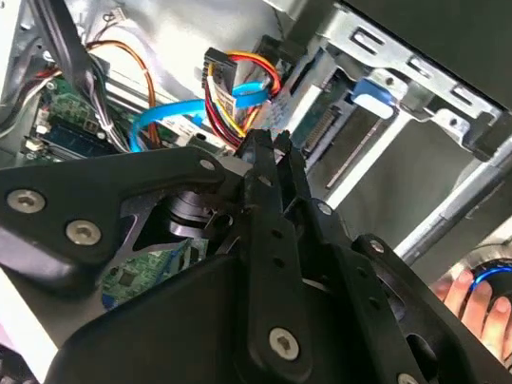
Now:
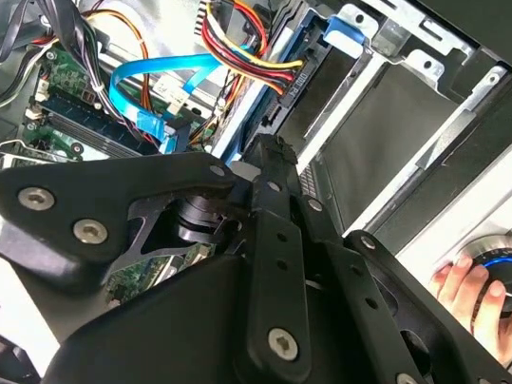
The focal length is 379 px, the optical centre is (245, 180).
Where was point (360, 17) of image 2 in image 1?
[390, 80]
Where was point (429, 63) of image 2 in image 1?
[455, 120]
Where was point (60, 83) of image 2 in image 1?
[61, 112]
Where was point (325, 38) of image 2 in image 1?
[353, 99]
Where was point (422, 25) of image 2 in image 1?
[453, 91]
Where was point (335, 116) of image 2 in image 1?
[360, 168]
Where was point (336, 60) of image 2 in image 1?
[361, 117]
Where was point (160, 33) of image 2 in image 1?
[162, 60]
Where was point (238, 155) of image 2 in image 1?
hidden
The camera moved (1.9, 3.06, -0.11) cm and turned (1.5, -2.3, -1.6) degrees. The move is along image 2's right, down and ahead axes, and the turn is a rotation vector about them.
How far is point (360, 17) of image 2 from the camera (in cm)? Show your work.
Match in image 1: (390, 80)
Lens distortion: small
Without the rotation = (390, 80) rotated by (-1.5, 2.3, 1.6) degrees = (409, 93)
Shift in y = 93 − 17 = 76 px
Pixels from centre = 93 − 180 = -87 px
Depth = (focal length × move down − pixels from centre × move ahead) / shift = (379 × 3.06 − (-87) × (-0.11)) / 76 = (1159.74 − 9.57) / 76 = 1150.17 / 76 = 15.1 cm
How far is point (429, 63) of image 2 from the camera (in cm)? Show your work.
Match in image 1: (455, 120)
Lens distortion: small
Without the rotation = (455, 120) rotated by (-1.5, 2.3, 1.6) degrees = (476, 135)
Shift in y = 135 − 63 = 72 px
Pixels from centre = 135 − 180 = -45 px
Depth = (focal length × move down − pixels from centre × move ahead) / shift = (379 × 3.06 − (-45) × (-0.11)) / 72 = (1159.74 − 4.95) / 72 = 1154.79 / 72 = 16.0 cm
